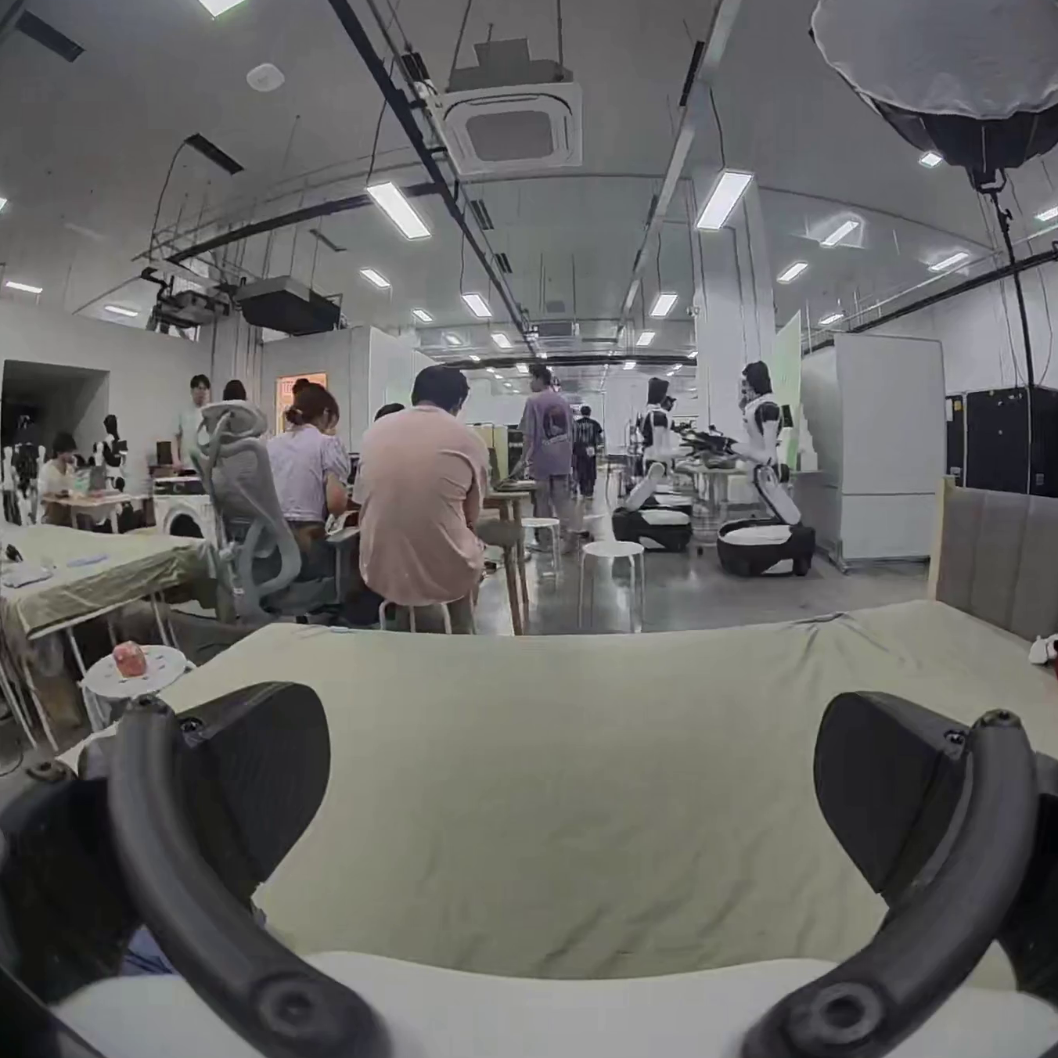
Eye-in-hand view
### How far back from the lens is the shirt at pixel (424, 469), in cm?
Roughly 135 cm.

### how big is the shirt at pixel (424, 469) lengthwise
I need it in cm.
Roughly 66 cm.

